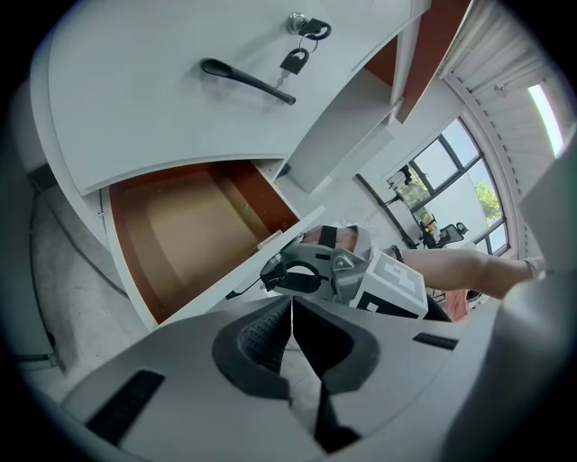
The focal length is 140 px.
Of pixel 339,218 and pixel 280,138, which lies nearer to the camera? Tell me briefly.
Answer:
Of pixel 339,218 and pixel 280,138, the shallower in depth is pixel 280,138.
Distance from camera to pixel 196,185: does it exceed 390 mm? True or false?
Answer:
False.
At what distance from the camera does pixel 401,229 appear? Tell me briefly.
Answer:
In this image, the depth of pixel 401,229 is roughly 2388 mm.
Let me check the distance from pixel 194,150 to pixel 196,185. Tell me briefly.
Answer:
Straight-line distance, pixel 194,150 to pixel 196,185: 218 mm.
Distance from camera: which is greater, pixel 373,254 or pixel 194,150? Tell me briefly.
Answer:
Between pixel 373,254 and pixel 194,150, the object deeper in the scene is pixel 373,254.
